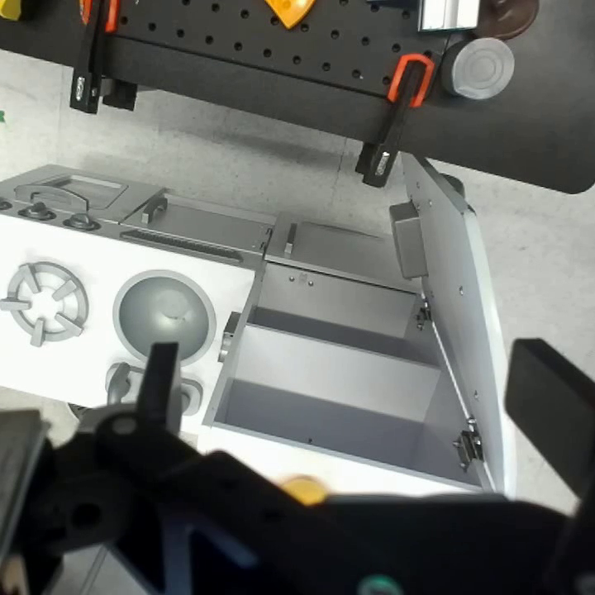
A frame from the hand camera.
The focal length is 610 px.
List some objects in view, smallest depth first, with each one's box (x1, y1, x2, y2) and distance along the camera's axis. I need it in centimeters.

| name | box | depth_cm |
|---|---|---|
| orange black clamp | [355, 54, 435, 188] | 48.9 |
| black perforated metal board | [117, 0, 447, 96] | 50.3 |
| orange black clamp | [70, 0, 137, 114] | 51.1 |

